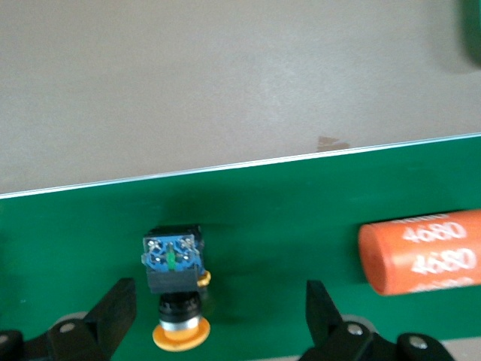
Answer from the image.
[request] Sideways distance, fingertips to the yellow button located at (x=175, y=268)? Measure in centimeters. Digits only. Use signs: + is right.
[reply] -3.0
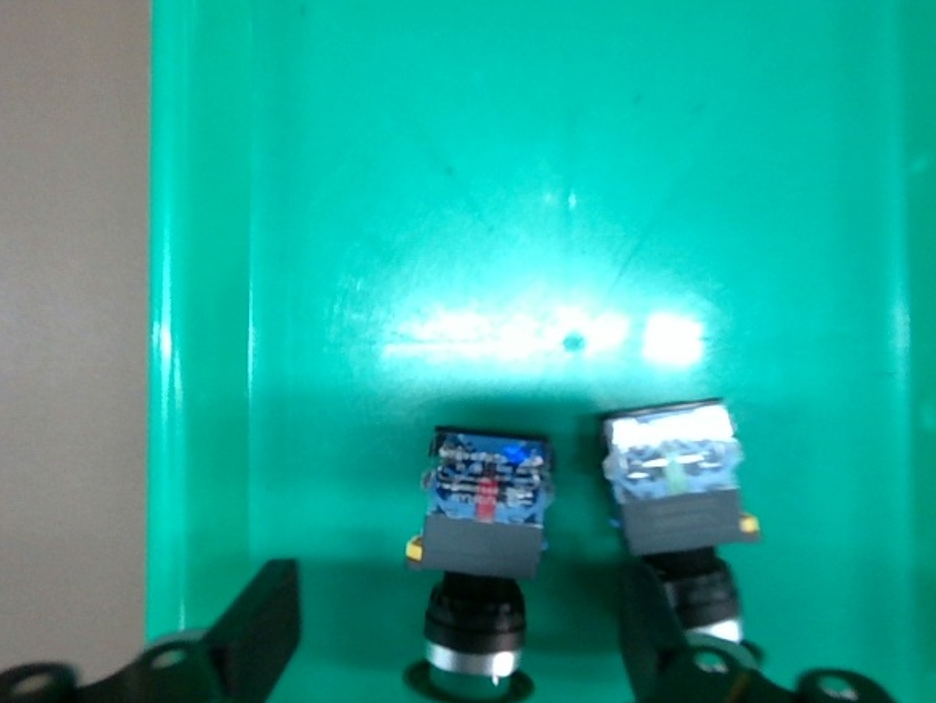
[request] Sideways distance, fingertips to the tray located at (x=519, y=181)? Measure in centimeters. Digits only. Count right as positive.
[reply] 1.6
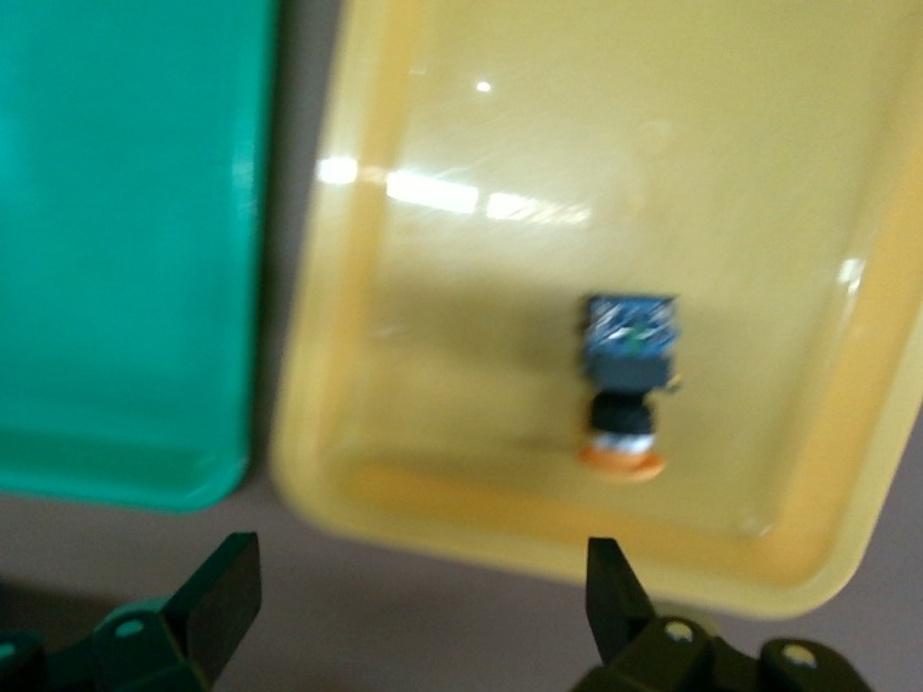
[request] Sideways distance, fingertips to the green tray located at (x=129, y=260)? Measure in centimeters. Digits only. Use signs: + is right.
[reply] -14.2
